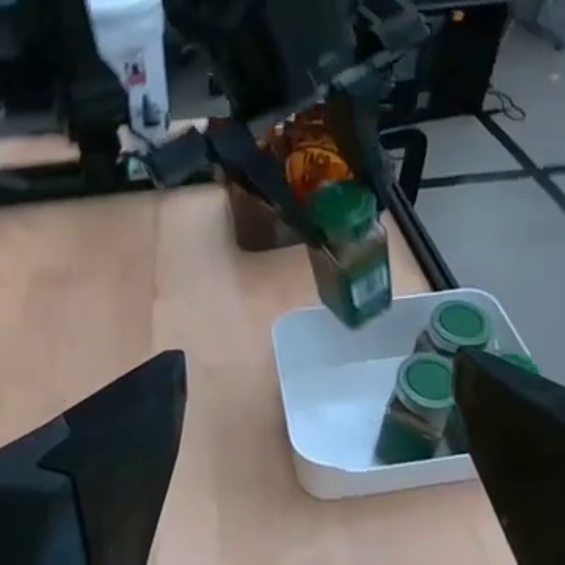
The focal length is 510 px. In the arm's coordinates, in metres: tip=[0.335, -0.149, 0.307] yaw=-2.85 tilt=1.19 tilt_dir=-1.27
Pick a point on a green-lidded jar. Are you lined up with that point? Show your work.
Green-lidded jar: at (349, 251)
Spot straight below the gripper: below the image
Offset right in the image ≈ 0.035 m
Offset up in the image ≈ 0.177 m
Image right, in the arm's axes = (cos(yaw), sin(yaw)) = (cos(-2.85), sin(-2.85)) = (-0.958, -0.287)
Image up, in the arm's axes = (-sin(yaw), cos(yaw)) = (0.287, -0.958)
Move = offset right · image right + offset up · image up = 0.035 · (-0.958, -0.287) + 0.177 · (0.287, -0.958) = (0.017, -0.180) m
New position = tip + move = (0.335, -0.149) + (0.017, -0.180) = (0.352, -0.329) m
Length of the move = √(0.017² + (-0.180)²) = 0.181 m
Lined up (within 0.02 m)? 0.181 ≥ 0.02, so no
